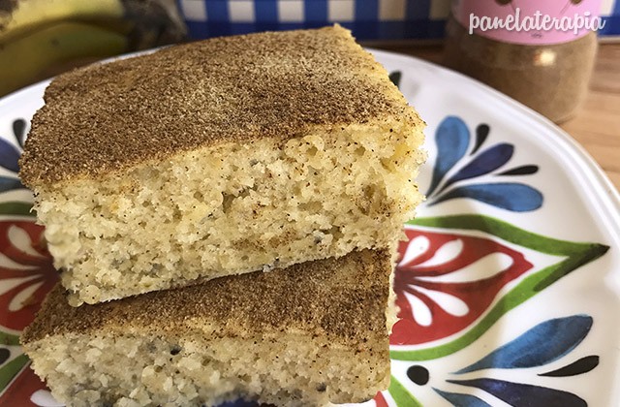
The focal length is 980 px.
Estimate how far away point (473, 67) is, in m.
0.27
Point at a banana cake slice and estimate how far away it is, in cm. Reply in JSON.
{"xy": [221, 162], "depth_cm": 19.4}
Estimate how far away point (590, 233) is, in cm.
21.9
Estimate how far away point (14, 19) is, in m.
0.27
